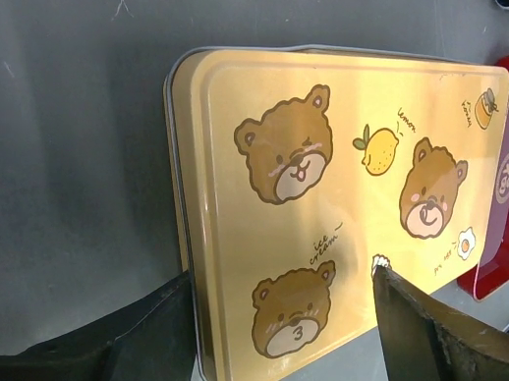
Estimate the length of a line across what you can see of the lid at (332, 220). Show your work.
Real span ~ 11.4 cm
Endpoints: (326, 351), (340, 55)
Apparent span = sqrt((340 - 326)**2 + (351 - 55)**2) = 296 px
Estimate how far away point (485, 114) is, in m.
0.206
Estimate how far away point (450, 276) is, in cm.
22.3
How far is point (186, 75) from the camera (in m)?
0.101
